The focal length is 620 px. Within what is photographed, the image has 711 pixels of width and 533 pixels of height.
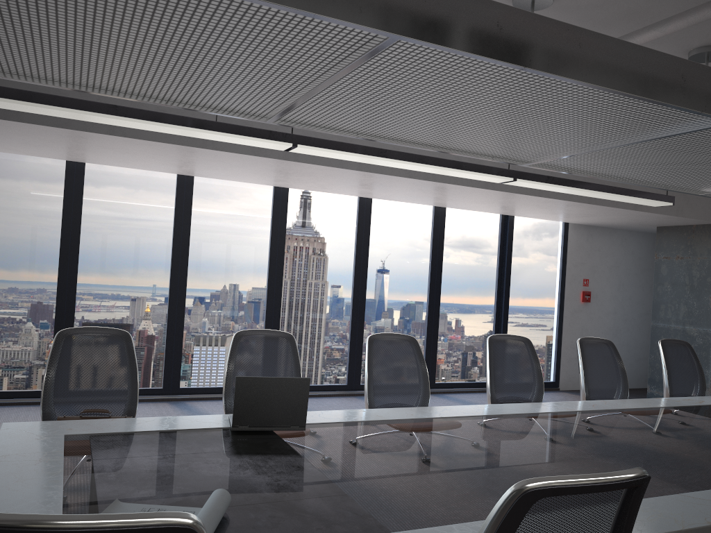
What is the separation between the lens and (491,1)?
203cm

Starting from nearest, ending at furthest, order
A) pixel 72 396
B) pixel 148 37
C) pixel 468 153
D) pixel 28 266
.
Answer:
pixel 148 37 < pixel 72 396 < pixel 468 153 < pixel 28 266

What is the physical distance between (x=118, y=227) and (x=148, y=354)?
1456 mm

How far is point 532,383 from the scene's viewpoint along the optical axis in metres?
4.70

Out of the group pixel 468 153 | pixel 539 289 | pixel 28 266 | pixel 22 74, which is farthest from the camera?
pixel 539 289

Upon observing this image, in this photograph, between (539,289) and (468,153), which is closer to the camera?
(468,153)

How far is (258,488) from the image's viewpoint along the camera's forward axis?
226 cm

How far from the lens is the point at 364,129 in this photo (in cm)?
321

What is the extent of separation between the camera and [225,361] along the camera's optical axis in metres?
7.29

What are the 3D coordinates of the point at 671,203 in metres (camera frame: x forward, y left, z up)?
(6.12, -3.14, 0.62)

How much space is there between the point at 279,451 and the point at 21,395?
483cm

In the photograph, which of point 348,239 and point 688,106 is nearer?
point 688,106

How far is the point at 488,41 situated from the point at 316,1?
0.60 m

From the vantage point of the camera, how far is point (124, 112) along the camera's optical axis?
13.0ft

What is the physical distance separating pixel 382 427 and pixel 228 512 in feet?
4.56

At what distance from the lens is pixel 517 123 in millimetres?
2888

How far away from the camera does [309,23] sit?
1889 millimetres

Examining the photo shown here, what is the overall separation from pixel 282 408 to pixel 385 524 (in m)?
1.14

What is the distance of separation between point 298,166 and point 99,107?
2.21 m

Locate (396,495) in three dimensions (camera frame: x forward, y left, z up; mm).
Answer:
(2281, -150, -850)

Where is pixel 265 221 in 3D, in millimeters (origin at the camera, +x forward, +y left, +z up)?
(7479, 1092, 552)

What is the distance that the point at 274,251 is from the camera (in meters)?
7.52

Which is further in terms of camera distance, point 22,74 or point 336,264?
point 336,264
